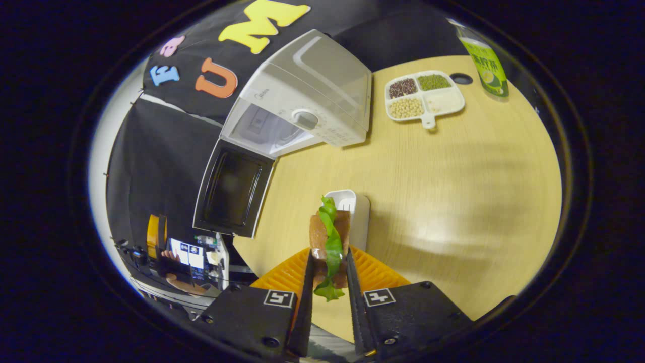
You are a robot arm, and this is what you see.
i need the depth for the white tray seen at (x=355, y=212)

208 mm.

i need the depth for the divided dish seen at (x=423, y=96)

208 mm.

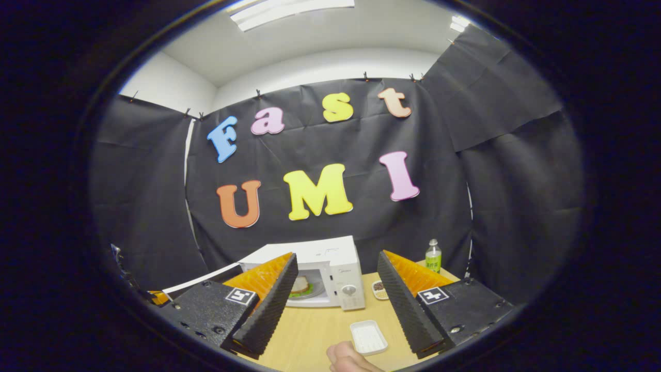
i need the depth for the green-labelled bottle seen at (x=433, y=256)

471 mm.

i need the depth for the food seen at (x=302, y=287)

545 mm.

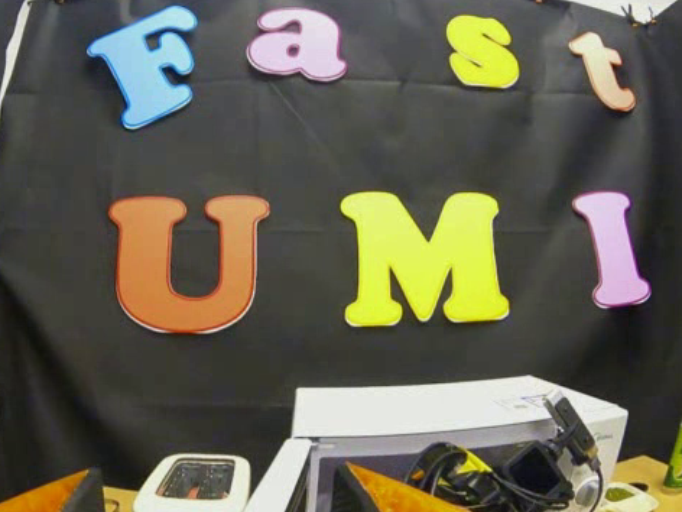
i need the depth for the white microwave seen at (x=452, y=417)

498 mm.

i need the depth for the surface at (x=126, y=126)

836 mm.

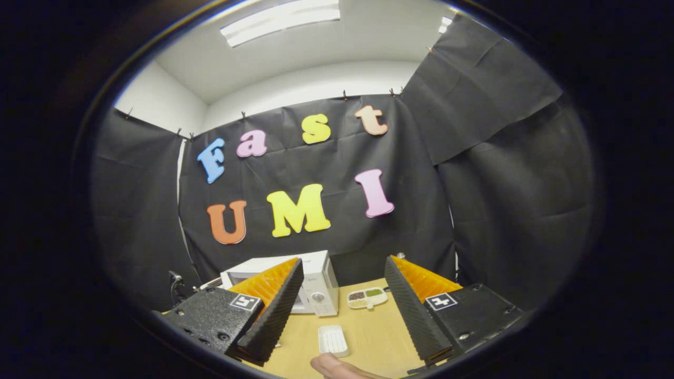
i need the depth for the microwave seen at (x=321, y=284)

479 mm.

i need the depth for the surface at (x=325, y=68)

1427 mm.

